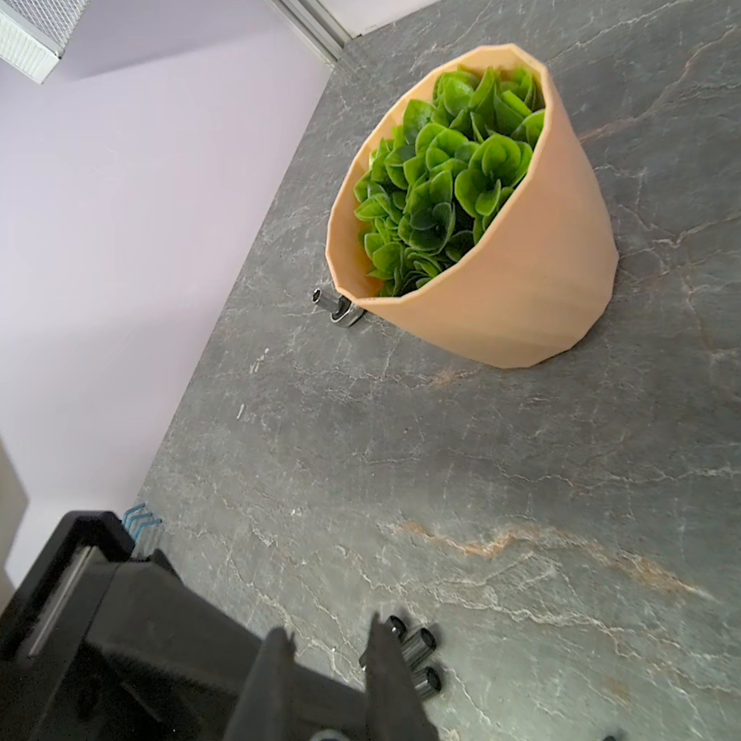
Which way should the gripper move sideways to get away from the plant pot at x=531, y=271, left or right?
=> left
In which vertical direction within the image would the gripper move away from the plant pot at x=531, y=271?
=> down
